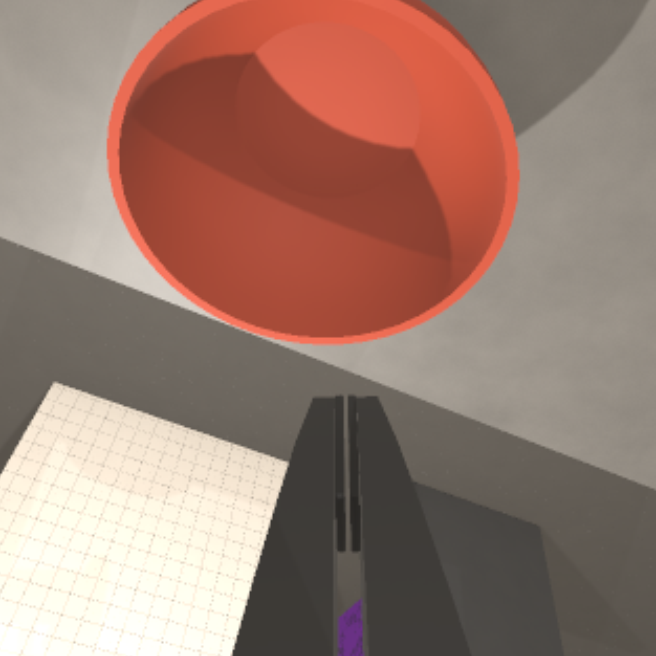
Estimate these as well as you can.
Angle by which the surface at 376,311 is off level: 85 deg
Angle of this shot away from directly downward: 43 deg
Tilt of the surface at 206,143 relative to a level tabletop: 55 deg
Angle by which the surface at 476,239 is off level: 85 deg
